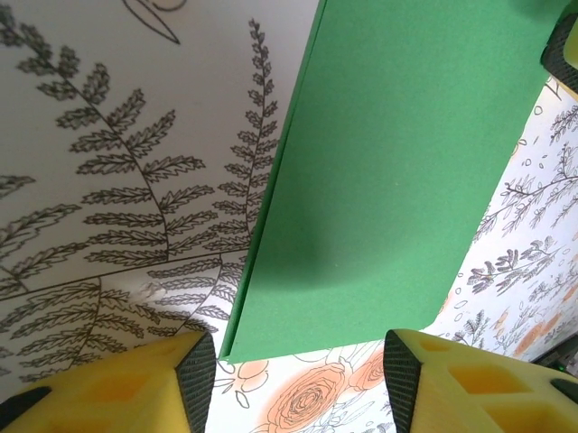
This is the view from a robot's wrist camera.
the green sheet at (420,90) depth from viewpoint (inches) = 4
